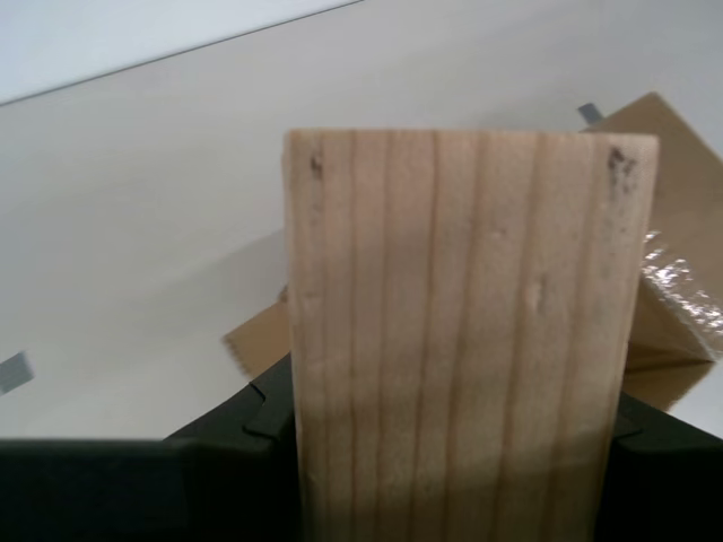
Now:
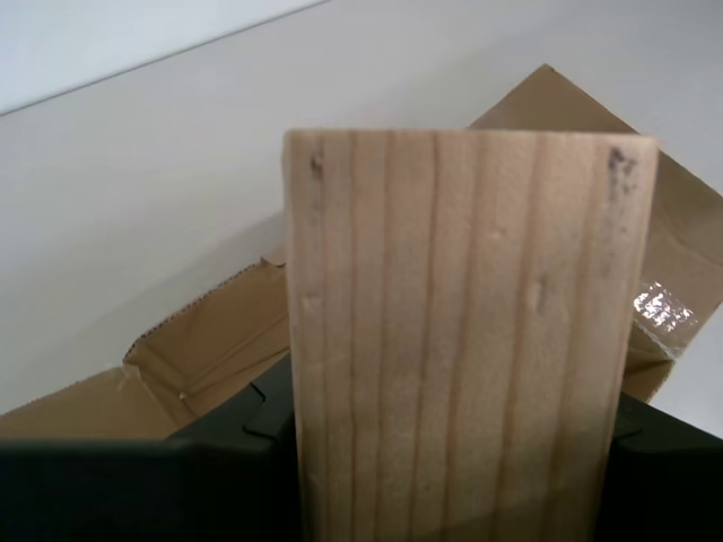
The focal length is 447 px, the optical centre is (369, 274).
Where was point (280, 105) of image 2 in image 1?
[378, 84]
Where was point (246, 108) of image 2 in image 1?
[347, 84]
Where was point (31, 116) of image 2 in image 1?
[162, 73]
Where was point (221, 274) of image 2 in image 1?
hidden
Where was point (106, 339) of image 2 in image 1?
[223, 278]
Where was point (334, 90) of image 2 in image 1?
[427, 75]
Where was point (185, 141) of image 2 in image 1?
[293, 110]
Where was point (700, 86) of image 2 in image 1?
out of view
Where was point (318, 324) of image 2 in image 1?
moved
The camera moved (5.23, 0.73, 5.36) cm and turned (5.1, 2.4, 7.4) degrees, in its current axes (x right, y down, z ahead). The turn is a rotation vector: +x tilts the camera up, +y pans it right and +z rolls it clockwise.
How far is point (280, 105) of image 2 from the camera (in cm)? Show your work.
In image 1: (378, 84)
Lens distortion: small
Without the rotation = (378, 84) rotated by (-5.1, -2.4, -7.4) degrees = (338, 131)
Shift in x = 338 - 280 = 58 px
Pixels from centre = 338 - 369 = -31 px
Depth = (focal length * move right - pixels from centre * move ahead) / shift = (447 * 5.23 - (-31) * 5.36) / 58 = (2337.81 - (-166.16)) / 58 = 2503.97 / 58 = 43.2 cm
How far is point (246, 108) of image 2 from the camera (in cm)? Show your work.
In image 1: (347, 84)
Lens distortion: small
Without the rotation = (347, 84) rotated by (-5.1, -2.4, -7.4) degrees = (308, 134)
Shift in x = 308 - 246 = 62 px
Pixels from centre = 308 - 369 = -61 px
Depth = (focal length * move right - pixels from centre * move ahead) / shift = (447 * 5.23 - (-61) * 5.36) / 62 = (2337.81 - (-326.96)) / 62 = 2664.77 / 62 = 43.0 cm
